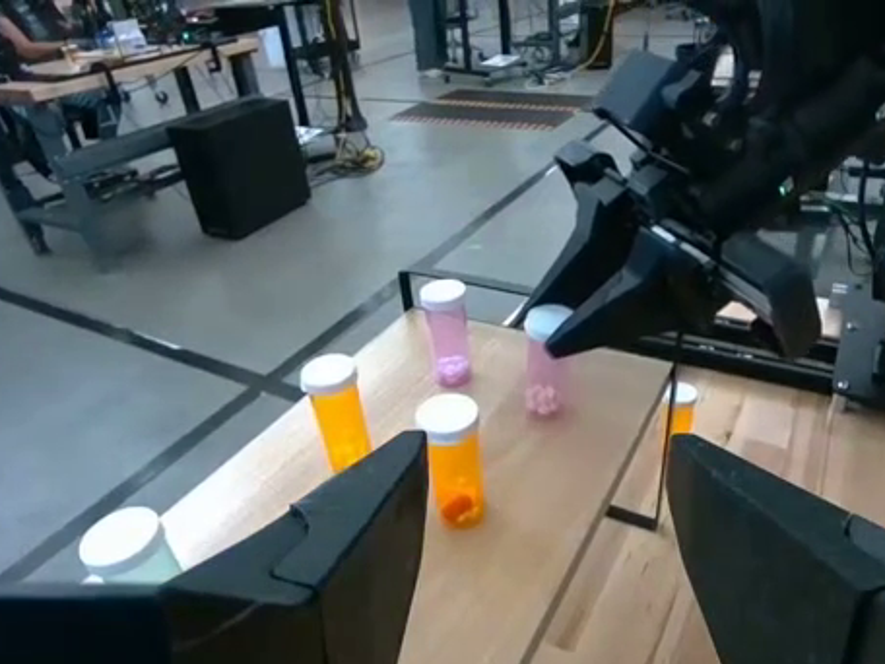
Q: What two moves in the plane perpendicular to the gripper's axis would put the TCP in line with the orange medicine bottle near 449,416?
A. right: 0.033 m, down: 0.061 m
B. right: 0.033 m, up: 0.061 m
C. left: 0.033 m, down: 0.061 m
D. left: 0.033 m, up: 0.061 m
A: C. left: 0.033 m, down: 0.061 m
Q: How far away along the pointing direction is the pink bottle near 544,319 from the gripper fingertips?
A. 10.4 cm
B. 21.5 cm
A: B. 21.5 cm
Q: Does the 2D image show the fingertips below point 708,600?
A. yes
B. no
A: B. no
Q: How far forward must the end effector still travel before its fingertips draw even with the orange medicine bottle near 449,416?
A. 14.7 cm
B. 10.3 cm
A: A. 14.7 cm
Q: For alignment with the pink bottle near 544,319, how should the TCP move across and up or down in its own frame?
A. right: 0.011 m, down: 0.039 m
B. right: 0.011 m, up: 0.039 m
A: A. right: 0.011 m, down: 0.039 m
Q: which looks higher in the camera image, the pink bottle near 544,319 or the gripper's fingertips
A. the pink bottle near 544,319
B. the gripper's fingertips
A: A. the pink bottle near 544,319
